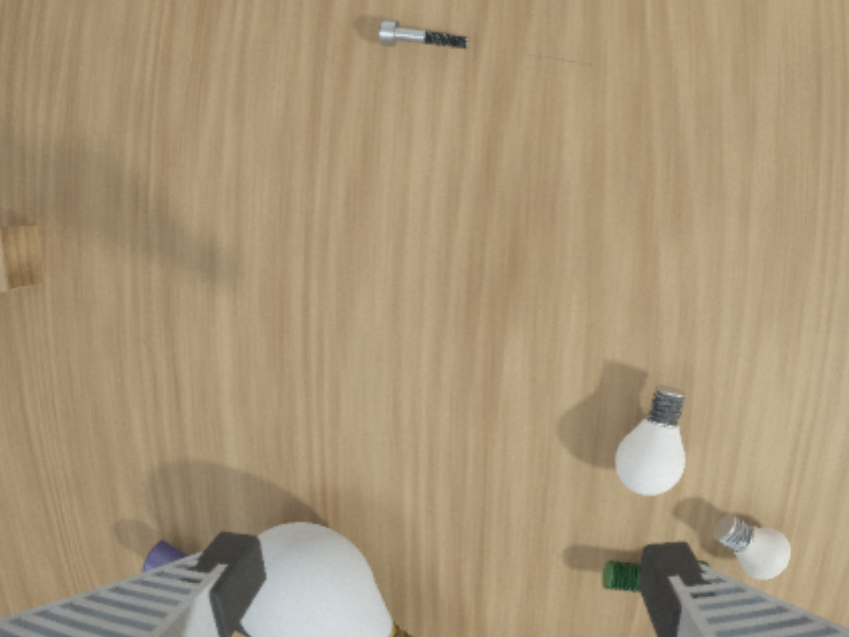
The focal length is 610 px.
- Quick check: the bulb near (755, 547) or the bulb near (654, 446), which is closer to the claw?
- the bulb near (654, 446)
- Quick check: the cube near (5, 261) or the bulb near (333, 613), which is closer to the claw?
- the bulb
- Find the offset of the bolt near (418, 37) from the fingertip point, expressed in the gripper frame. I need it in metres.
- 0.016 m to the left, 0.131 m up, 0.095 m forward
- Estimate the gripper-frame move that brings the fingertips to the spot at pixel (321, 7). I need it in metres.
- 0.053 m to the left, 0.146 m up, 0.102 m forward
